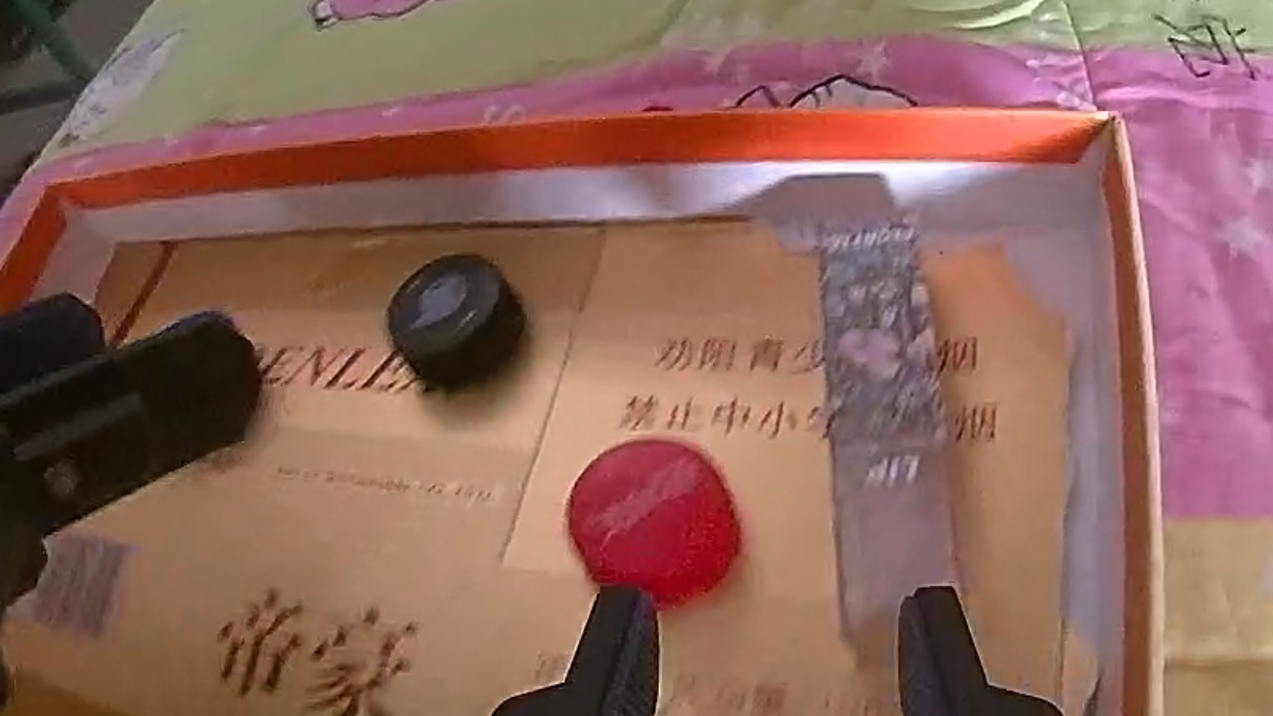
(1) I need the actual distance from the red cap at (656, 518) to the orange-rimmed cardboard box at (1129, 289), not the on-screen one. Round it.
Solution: 9 cm
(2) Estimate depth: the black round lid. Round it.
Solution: About 20 cm from the camera.
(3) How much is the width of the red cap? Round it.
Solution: It measures about 3 cm.
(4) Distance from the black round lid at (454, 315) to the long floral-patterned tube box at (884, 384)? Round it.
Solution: Somewhere around 10 cm.
